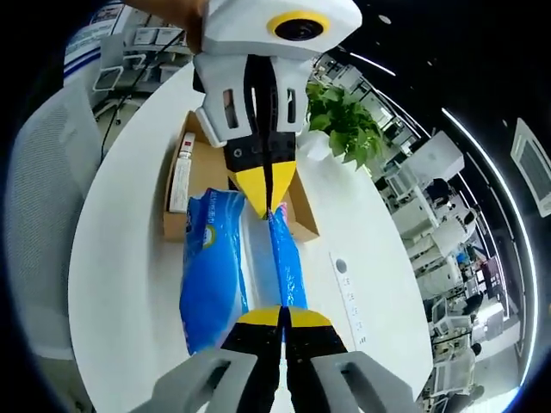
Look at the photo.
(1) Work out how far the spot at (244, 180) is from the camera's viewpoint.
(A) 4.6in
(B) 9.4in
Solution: A
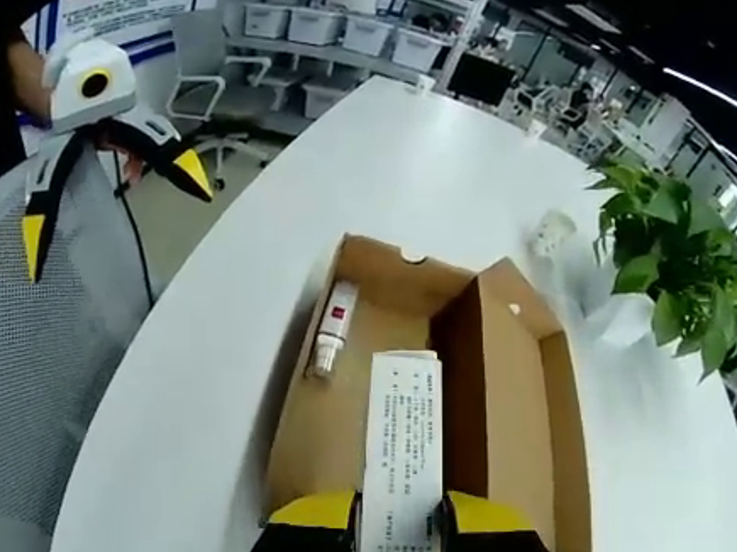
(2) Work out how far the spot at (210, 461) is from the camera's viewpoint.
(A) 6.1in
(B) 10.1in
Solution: B
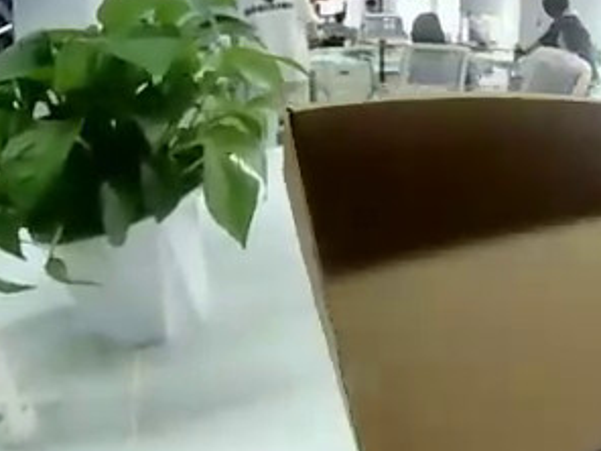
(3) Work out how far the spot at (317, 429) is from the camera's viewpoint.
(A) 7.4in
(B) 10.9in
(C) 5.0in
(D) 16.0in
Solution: B
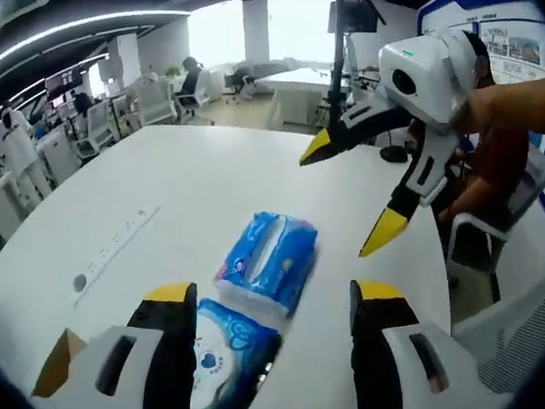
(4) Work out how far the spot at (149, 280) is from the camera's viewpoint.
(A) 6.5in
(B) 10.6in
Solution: B
